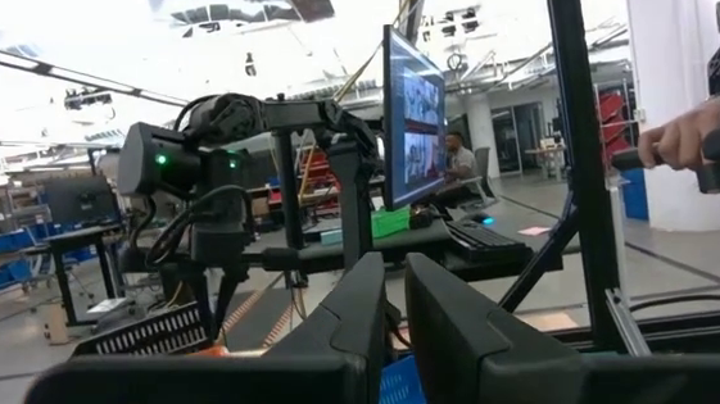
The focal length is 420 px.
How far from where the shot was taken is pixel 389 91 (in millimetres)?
915

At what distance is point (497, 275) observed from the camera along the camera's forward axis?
1.016m

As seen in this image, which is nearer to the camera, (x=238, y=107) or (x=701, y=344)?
(x=238, y=107)

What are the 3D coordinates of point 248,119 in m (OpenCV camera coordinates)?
(-0.134, -0.099, 0.497)

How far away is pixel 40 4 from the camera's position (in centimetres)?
342.1

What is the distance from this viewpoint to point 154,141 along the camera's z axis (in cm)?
41.4

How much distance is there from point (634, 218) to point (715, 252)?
51.27 inches

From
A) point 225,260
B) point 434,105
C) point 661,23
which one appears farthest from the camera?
point 661,23

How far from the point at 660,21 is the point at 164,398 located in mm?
4533

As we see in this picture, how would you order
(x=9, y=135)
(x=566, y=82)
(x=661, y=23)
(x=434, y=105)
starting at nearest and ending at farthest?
(x=566, y=82), (x=434, y=105), (x=661, y=23), (x=9, y=135)

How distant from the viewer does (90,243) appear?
12.551 ft

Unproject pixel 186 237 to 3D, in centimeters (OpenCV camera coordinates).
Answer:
(-18.5, 3.8, 44.1)

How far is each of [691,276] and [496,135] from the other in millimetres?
2731

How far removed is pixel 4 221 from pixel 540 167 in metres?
6.236

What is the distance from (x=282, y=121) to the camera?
0.557 m

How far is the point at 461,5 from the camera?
195.31 inches

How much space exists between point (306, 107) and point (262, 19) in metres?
4.213

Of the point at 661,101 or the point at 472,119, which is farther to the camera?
the point at 472,119

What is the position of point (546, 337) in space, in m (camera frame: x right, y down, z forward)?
(0.028, 0.021, 0.063)

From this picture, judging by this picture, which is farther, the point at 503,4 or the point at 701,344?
the point at 503,4

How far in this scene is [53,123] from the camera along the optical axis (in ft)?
15.948

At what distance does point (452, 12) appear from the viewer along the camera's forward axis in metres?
4.983

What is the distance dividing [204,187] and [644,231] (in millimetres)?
4946
